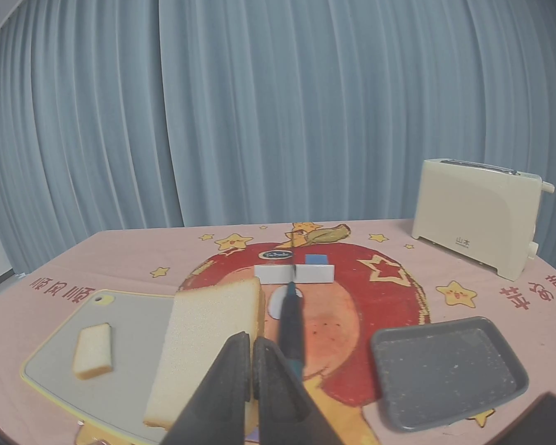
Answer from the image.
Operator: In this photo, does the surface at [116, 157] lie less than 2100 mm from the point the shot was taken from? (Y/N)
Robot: Y.
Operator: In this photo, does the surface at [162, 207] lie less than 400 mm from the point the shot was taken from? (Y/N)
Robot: N.
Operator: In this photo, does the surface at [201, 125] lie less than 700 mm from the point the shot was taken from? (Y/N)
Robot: N.
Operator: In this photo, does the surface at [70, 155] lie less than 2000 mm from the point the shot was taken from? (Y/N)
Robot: Y.
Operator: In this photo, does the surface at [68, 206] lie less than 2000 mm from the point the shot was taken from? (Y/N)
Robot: Y.
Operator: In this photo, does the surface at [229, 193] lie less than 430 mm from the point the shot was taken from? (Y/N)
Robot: N.
